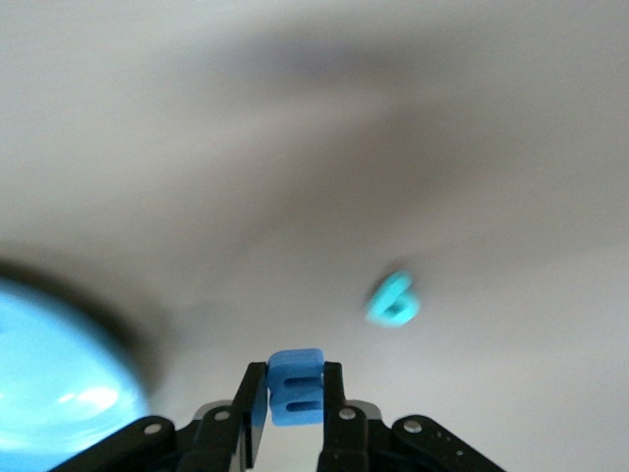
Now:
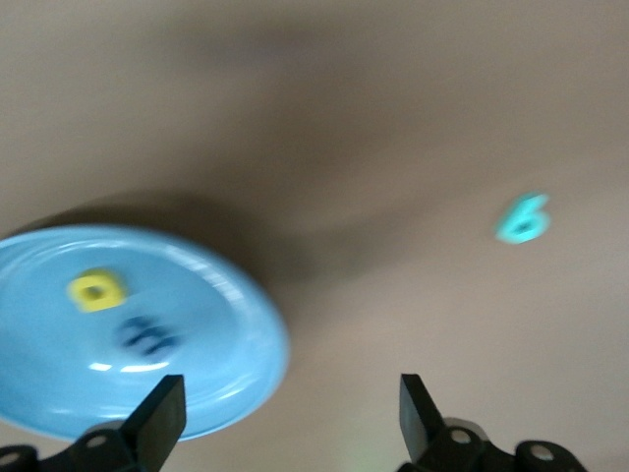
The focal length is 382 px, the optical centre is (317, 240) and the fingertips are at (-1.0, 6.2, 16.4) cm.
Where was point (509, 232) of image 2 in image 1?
[380, 314]
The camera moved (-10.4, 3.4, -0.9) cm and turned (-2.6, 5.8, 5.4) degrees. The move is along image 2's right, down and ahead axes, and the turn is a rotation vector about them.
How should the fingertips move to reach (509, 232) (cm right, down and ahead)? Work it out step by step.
In image 1: (380, 314)
Lens distortion: small
With the camera's turn undone = (380, 314) rotated by (2.6, -5.8, -5.4) degrees = (346, 291)
Shift in x = 346 - 509 = -163 px
Pixels from centre = 346 - 317 = 29 px
Depth = (focal length * move right - pixels from centre * move ahead) / shift = (382 * (-10.4) - 29 * (-0.9)) / (-163) = (-3972.8 - (-26.1)) / (-163) = -3946.7 / (-163) = 24.2 cm
Right of the camera = (x - centre x) * depth / focal length = (509 - 317) * 24.2 / 382 = 12.2 cm
Down from the camera = (y - centre y) * depth / focal length = (232 - 240) * 24.2 / 382 = -0.5 cm
Offset = (right, down, depth) - fingertips = (12.2, -0.5, 24.2) - (-1.0, 6.2, 16.4) = (13.2, -6.7, 7.8) cm
Between the fingers? no
